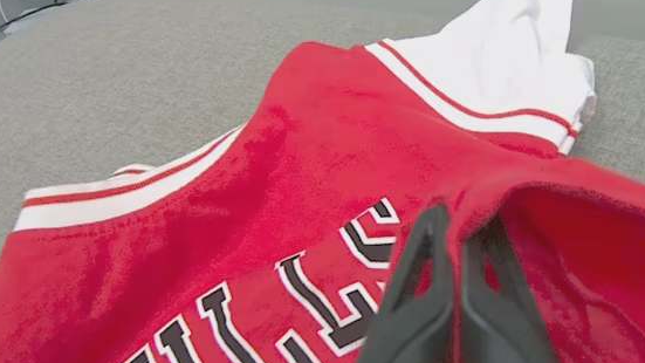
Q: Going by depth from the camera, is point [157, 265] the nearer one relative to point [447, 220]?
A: No.
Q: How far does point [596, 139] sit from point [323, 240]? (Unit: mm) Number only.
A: 126
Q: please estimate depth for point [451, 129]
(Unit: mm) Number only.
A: 234
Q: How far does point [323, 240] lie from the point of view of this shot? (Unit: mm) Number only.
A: 227
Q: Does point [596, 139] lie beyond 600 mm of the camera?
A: No.
